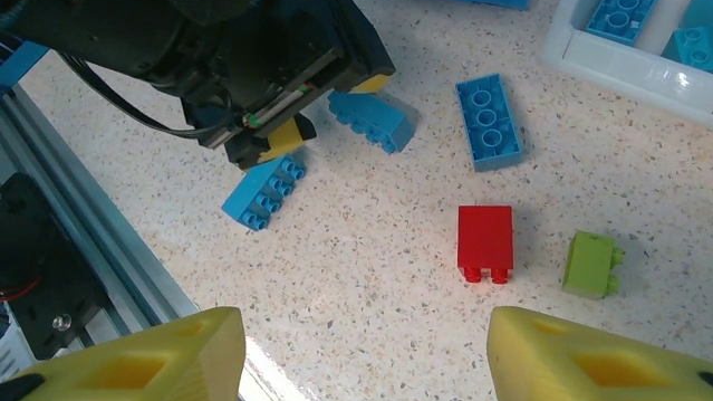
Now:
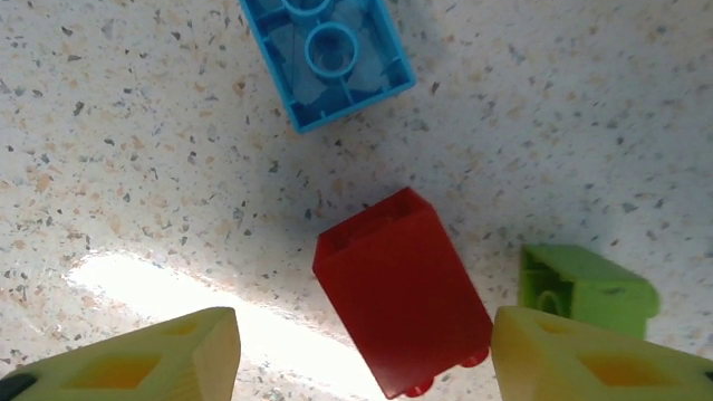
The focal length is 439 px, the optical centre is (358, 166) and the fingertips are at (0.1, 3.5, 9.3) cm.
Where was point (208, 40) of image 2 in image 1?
[445, 136]
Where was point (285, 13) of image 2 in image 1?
[477, 127]
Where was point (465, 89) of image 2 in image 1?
[549, 169]
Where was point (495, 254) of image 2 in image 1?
[555, 244]
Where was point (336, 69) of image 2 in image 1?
[492, 144]
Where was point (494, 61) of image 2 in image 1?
[565, 160]
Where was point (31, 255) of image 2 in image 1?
[355, 201]
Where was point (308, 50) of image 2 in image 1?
[483, 137]
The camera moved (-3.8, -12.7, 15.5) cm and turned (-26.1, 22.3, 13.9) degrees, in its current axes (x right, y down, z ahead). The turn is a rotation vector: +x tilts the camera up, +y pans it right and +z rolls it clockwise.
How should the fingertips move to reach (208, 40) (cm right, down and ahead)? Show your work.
Same point in image 1: (445, 136)
Lens distortion: small
With the camera's turn undone = (445, 136) rotated by (26.1, -22.3, -13.9) degrees = (231, -91)
Shift in y = -91 - 40 = -131 px
Pixels from centre = -91 - 166 = -257 px
Depth = (focal length * move down - pixels from centre * move ahead) / shift = (439 * (-12.7) - (-257) * 15.5) / (-131) = (-5575.3 - (-3983.5)) / (-131) = -1591.8 / (-131) = 12.2 cm
Right of the camera = (x - centre x) * depth / focal length = (208 - 358) * 12.2 / 439 = -4.2 cm
Down from the camera = (y - centre y) * depth / focal length = (40 - 166) * 12.2 / 439 = -3.5 cm
From the fingertips = (right, down, depth) - fingertips = (-4.2, -3.5, 12.2) - (0.1, 3.5, 9.3) = (-4.3, -7.0, 2.9) cm
Would the fingertips close on that exact spot? no
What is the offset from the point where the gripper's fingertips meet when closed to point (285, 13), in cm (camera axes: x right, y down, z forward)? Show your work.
Same point in image 1: (477, 127)
Lens distortion: small
With the camera's turn undone = (477, 127) rotated by (26.1, -22.3, -13.9) degrees = (265, -107)
Shift in y = -107 - 13 = -120 px
Pixels from centre = -107 - 166 = -273 px
Depth = (focal length * move down - pixels from centre * move ahead) / shift = (439 * (-12.7) - (-273) * 15.5) / (-120) = (-5575.3 - (-4231.5)) / (-120) = -1343.8 / (-120) = 11.2 cm
Right of the camera = (x - centre x) * depth / focal length = (285 - 358) * 11.2 / 439 = -1.9 cm
Down from the camera = (y - centre y) * depth / focal length = (13 - 166) * 11.2 / 439 = -3.9 cm
From the fingertips = (right, down, depth) - fingertips = (-1.9, -3.9, 11.2) - (0.1, 3.5, 9.3) = (-2.0, -7.4, 1.9) cm
Would the fingertips close on that exact spot? no
